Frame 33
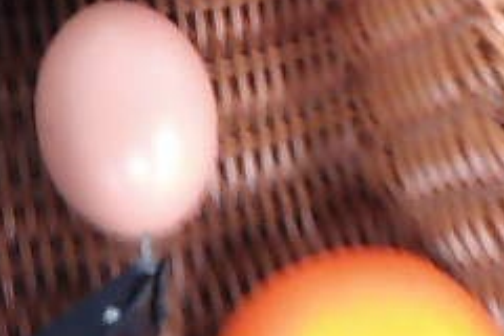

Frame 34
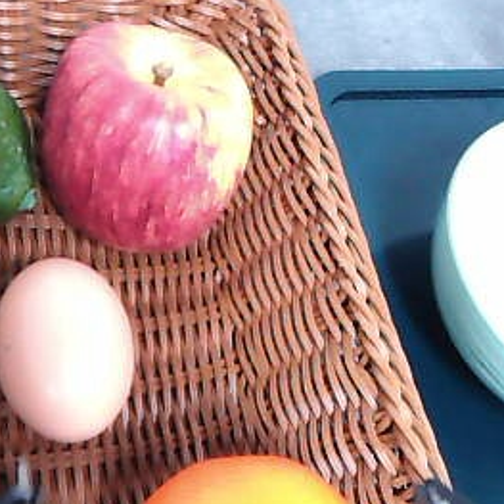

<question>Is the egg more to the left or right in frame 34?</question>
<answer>Left.</answer>
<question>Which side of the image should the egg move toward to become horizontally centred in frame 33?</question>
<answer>Right.</answer>
